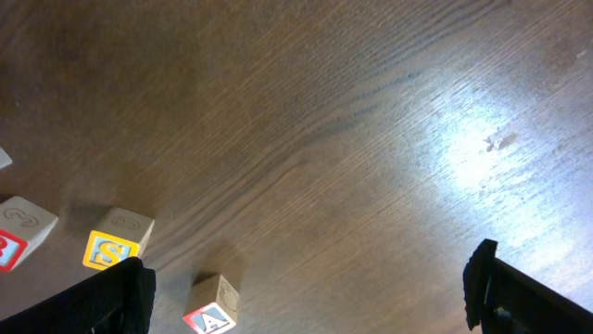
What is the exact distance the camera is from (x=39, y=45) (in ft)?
0.567

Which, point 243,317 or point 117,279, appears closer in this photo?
point 117,279

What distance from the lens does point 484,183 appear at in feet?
0.788

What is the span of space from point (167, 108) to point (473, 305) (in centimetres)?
18.8

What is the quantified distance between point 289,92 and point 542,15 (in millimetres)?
173

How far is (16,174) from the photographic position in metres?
0.200

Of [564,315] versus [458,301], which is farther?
[458,301]

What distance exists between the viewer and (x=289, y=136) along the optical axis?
8.22 inches

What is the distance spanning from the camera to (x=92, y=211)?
0.215 meters

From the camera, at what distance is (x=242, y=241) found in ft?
0.780

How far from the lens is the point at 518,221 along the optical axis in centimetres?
25.9

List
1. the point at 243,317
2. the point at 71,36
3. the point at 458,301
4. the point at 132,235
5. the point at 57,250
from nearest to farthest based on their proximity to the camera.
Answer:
the point at 71,36
the point at 132,235
the point at 57,250
the point at 243,317
the point at 458,301

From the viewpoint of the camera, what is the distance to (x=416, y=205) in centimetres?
24.1

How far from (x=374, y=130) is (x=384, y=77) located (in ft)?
0.119

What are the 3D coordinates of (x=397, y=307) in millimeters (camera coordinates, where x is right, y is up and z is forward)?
(99, -134, 284)

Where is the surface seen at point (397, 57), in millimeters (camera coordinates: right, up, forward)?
(68, 71, 196)

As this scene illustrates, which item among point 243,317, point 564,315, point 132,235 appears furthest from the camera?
point 243,317

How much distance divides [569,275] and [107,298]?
0.390m

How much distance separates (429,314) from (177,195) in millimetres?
262

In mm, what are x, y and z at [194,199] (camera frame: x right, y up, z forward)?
(-73, -25, 220)

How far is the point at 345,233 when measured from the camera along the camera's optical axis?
24.5 centimetres

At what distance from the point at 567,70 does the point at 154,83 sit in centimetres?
28.3

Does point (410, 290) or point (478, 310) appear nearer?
point (478, 310)
